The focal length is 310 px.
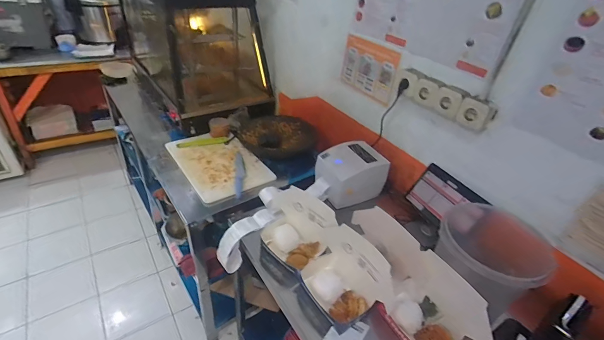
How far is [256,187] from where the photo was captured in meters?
1.176

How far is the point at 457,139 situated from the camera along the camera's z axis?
0.980 meters

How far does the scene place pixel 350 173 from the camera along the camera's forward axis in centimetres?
107.8

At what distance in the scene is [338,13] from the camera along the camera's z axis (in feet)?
4.060

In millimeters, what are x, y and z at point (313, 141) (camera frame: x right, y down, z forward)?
(50, -124, 1362)

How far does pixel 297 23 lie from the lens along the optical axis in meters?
1.371

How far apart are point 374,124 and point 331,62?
34.8 centimetres

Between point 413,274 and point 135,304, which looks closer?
point 413,274

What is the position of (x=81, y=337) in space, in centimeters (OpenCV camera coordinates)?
(-106.3, 81.1, 149.2)

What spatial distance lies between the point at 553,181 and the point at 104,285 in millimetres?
2105

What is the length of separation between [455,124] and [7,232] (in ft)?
8.365

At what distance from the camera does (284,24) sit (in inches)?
55.20

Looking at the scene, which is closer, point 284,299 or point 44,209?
point 284,299

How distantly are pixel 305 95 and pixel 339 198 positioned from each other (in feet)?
2.040

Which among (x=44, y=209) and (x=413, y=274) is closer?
(x=413, y=274)

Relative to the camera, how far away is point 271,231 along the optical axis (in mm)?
959

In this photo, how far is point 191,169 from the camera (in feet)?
3.979

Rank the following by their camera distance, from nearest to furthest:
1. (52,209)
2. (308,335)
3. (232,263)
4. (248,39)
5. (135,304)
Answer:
(308,335), (232,263), (248,39), (135,304), (52,209)

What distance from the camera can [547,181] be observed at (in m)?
0.863

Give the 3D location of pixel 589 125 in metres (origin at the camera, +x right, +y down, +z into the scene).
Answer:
(0.643, -0.100, 0.691)

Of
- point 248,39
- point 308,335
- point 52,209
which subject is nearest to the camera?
point 308,335

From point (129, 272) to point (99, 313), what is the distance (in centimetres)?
26.2

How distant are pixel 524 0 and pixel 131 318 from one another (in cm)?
199.7
